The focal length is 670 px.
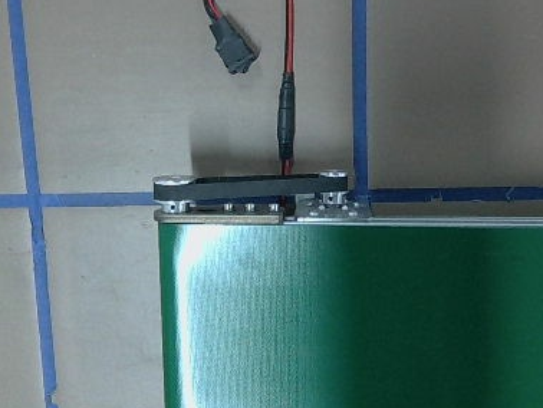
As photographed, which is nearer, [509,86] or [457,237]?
[457,237]

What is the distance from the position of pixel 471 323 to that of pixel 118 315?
0.842ft

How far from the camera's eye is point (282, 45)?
18.04 inches

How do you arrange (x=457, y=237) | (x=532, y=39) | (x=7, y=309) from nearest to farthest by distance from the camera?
(x=457, y=237)
(x=532, y=39)
(x=7, y=309)

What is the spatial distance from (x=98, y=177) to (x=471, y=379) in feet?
0.954

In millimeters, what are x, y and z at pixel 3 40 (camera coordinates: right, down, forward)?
(-188, -115, 473)

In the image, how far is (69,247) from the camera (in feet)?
1.635

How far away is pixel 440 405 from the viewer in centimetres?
42.1

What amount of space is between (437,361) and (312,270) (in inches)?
3.84

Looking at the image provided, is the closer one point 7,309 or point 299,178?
point 299,178

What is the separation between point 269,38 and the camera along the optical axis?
45.8cm

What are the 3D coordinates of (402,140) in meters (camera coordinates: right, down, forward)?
(0.092, -0.045, 0.464)

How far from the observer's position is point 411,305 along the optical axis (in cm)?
41.1

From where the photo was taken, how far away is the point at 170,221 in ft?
1.354

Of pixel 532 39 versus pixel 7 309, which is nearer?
pixel 532 39

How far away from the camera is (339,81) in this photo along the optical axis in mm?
460

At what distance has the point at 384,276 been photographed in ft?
1.342

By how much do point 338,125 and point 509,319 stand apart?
0.562ft

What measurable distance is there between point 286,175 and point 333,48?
99mm

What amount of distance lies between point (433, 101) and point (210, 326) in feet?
0.703

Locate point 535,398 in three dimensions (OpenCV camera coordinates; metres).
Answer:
(0.166, 0.123, 0.416)

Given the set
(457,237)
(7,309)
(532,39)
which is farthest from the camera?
(7,309)

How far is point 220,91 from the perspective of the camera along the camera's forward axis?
0.467 meters
